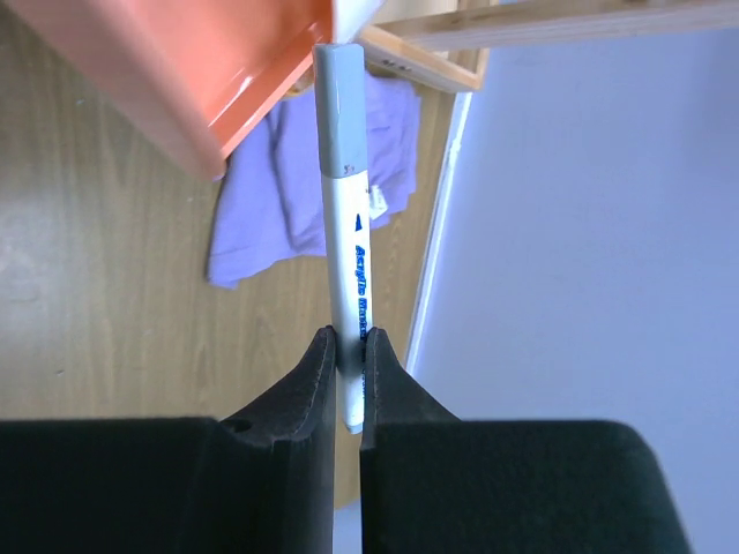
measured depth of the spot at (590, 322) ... 50.4 centimeters.
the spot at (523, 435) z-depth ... 3.3 centimeters.
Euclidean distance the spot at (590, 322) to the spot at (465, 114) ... 31.0 centimeters.
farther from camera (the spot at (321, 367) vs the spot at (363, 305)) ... The spot at (363, 305).
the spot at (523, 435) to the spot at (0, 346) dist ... 40.3 centimeters.
